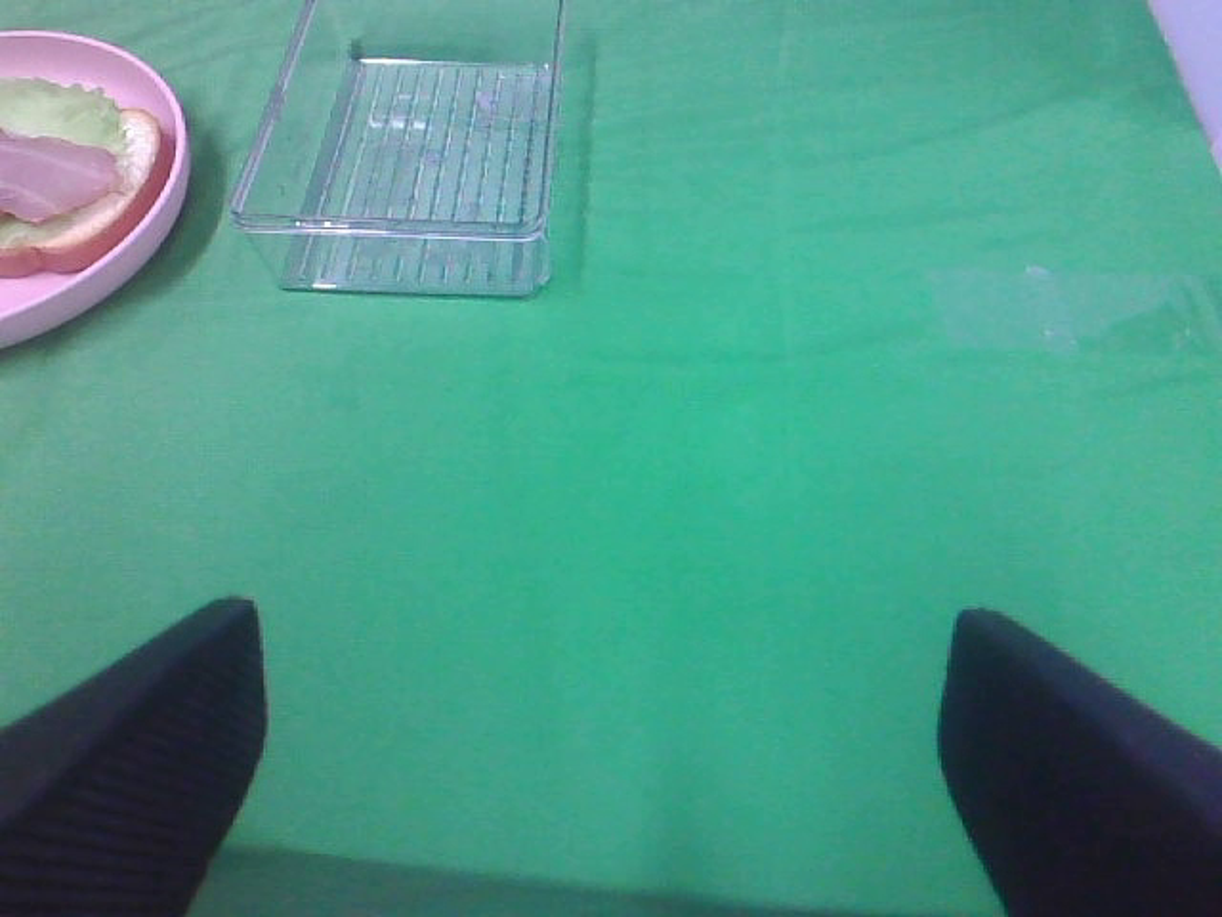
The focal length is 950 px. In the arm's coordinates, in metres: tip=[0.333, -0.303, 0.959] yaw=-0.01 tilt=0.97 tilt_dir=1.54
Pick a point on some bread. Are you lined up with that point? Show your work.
Bread: pixel (65, 243)
Going straight down, the gripper lands at: (576, 915)
Error right in the picture ~ -0.224 m
Error up in the picture ~ 0.261 m
Picture right, in the arm's axes = (cos(yaw), sin(yaw)) = (cos(-0.01), sin(-0.01)) = (1.000, -0.010)
Picture up, in the arm's axes = (-sin(yaw), cos(yaw)) = (0.010, 1.000)
Move = error right * picture right + error up * picture up = -0.224 * (1.000, -0.010) + 0.261 * (0.010, 1.000) = (-0.221, 0.263) m
Target = tip + move = (0.333, -0.303) + (-0.221, 0.263) = (0.112, -0.040) m
Length of the move = sqrt((-0.221)**2 + 0.263**2) = 0.344 m
Lined up (within 0.02 m)? 0.344 >= 0.02, so no
